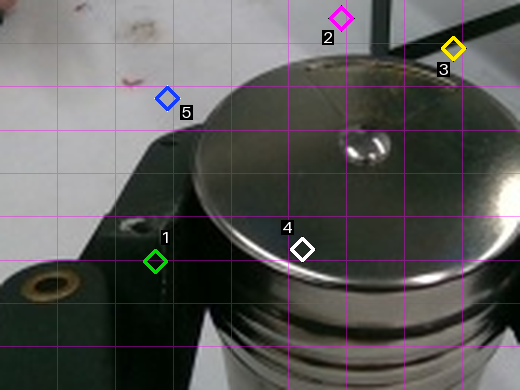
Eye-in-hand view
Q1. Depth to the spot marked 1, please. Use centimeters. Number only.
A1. 6.8

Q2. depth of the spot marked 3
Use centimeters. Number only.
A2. 33.8

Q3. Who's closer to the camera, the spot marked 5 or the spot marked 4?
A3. spot marked 4

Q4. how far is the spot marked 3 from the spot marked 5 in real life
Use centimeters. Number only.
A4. 15.5

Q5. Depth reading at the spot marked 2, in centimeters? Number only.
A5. 36.8

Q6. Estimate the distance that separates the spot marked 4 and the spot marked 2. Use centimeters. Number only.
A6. 32.7

